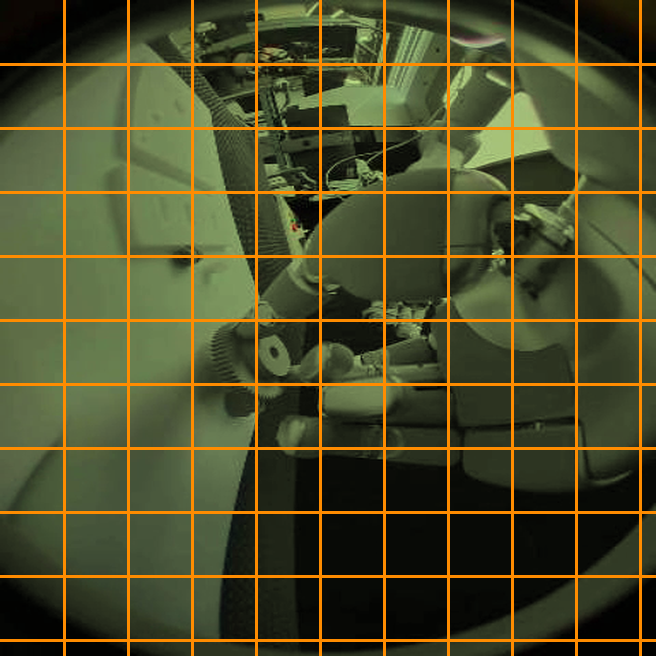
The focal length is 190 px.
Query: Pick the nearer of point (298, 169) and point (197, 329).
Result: point (197, 329)
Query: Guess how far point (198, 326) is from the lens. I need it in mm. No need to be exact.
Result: approximately 120 millimeters
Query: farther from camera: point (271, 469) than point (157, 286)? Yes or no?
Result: yes
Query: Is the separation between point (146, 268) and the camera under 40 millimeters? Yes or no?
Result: no
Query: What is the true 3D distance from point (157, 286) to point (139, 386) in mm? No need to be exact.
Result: approximately 57 millimeters
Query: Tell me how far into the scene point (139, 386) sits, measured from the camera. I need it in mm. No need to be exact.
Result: approximately 67 millimeters
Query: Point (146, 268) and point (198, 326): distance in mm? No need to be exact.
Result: approximately 50 millimeters
